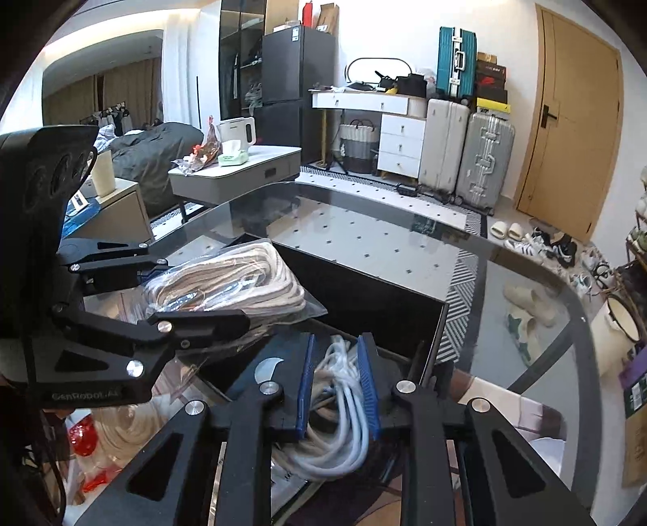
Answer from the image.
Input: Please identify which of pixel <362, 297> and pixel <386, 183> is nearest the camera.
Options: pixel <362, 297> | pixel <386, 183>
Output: pixel <362, 297>
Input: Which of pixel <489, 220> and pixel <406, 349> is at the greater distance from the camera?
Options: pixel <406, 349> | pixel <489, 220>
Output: pixel <489, 220>
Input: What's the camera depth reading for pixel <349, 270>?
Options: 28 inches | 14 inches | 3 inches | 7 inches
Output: 7 inches
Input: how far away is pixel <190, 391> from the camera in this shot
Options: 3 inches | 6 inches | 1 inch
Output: 6 inches
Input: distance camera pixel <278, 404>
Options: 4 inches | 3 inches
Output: 3 inches
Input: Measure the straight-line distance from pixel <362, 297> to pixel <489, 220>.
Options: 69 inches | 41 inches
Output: 69 inches
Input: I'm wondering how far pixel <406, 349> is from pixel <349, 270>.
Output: 3 inches
